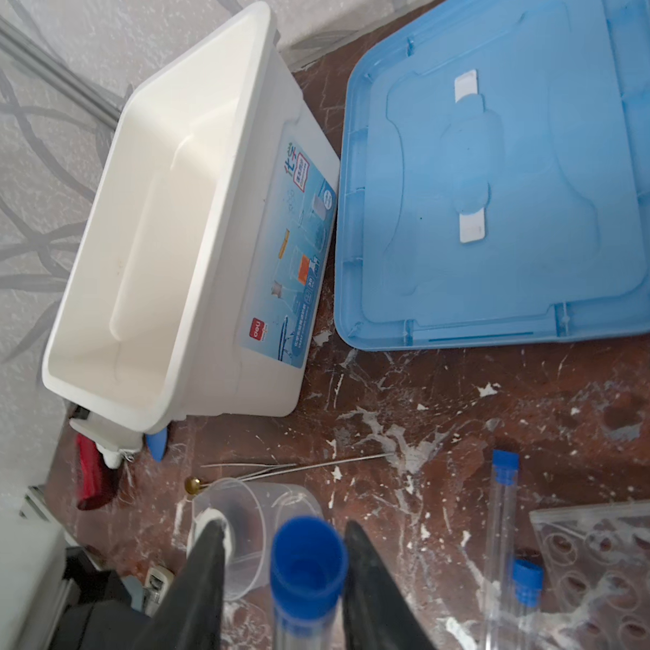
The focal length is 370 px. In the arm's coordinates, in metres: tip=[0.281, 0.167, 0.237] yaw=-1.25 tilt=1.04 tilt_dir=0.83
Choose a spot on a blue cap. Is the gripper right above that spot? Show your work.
Blue cap: pixel (310, 556)
Where the gripper would land: (478, 503)
Error right in the picture ≈ 0.017 m (as if seen from straight overhead; perspective puts the point's pixel left of the landing spot)
Error up in the picture ≈ -0.002 m
Picture right, in the arm's axes = (cos(yaw), sin(yaw)) = (cos(-1.25), sin(-1.25)) = (0.315, -0.949)
Picture up, in the arm's axes = (-sin(yaw), cos(yaw)) = (0.949, 0.315)
Move = error right * picture right + error up * picture up = 0.017 * (0.315, -0.949) + (-0.002) * (0.949, 0.315) = (0.003, -0.017) m
Goal = tip + move = (0.281, 0.167) + (0.003, -0.017) = (0.284, 0.150) m
Distance to move = sqrt(0.003^2 + (-0.017)^2) = 0.017 m
Lined up (within 0.02 m)? 0.017 < 0.02, so yes
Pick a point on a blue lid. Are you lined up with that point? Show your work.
Blue lid: pixel (524, 224)
Where the gripper would land: (478, 503)
Error right in the picture ≈ 0.070 m
Error up in the picture ≈ 0.186 m
Picture right, in the arm's axes = (cos(yaw), sin(yaw)) = (cos(-1.25), sin(-1.25)) = (0.315, -0.949)
Picture up, in the arm's axes = (-sin(yaw), cos(yaw)) = (0.949, 0.315)
Move = error right * picture right + error up * picture up = 0.070 * (0.315, -0.949) + 0.186 * (0.949, 0.315) = (0.199, -0.008) m
Goal = tip + move = (0.281, 0.167) + (0.199, -0.008) = (0.480, 0.159) m
Distance to move = sqrt(0.199^2 + (-0.008)^2) = 0.199 m
Lined up (within 0.02 m)? 0.199 >= 0.02, so no
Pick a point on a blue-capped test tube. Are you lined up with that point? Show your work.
Blue-capped test tube: pixel (505, 461)
Where the gripper would land: (478, 503)
Error right in the picture ≈ 0.024 m
Error up in the picture ≈ 0.025 m
Picture right, in the arm's axes = (cos(yaw), sin(yaw)) = (cos(-1.25), sin(-1.25)) = (0.315, -0.949)
Picture up, in the arm's axes = (-sin(yaw), cos(yaw)) = (0.949, 0.315)
Move = error right * picture right + error up * picture up = 0.024 * (0.315, -0.949) + 0.025 * (0.949, 0.315) = (0.031, -0.015) m
Goal = tip + move = (0.281, 0.167) + (0.031, -0.015) = (0.312, 0.152) m
Distance to move = sqrt(0.031^2 + (-0.015)^2) = 0.034 m
Lined up (within 0.02 m)? 0.034 >= 0.02, so no
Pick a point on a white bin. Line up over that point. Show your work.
White bin: pixel (180, 335)
Where the gripper would land: (478, 503)
Error right in the picture ≈ -0.123 m
Error up in the picture ≈ 0.099 m
Picture right, in the arm's axes = (cos(yaw), sin(yaw)) = (cos(-1.25), sin(-1.25)) = (0.315, -0.949)
Picture up, in the arm's axes = (-sin(yaw), cos(yaw)) = (0.949, 0.315)
Move = error right * picture right + error up * picture up = -0.123 * (0.315, -0.949) + 0.099 * (0.949, 0.315) = (0.055, 0.148) m
Goal = tip + move = (0.281, 0.167) + (0.055, 0.148) = (0.336, 0.315) m
Distance to move = sqrt(0.055^2 + 0.148^2) = 0.158 m
Lined up before moving (within 0.02 m)? 0.158 >= 0.02, so no
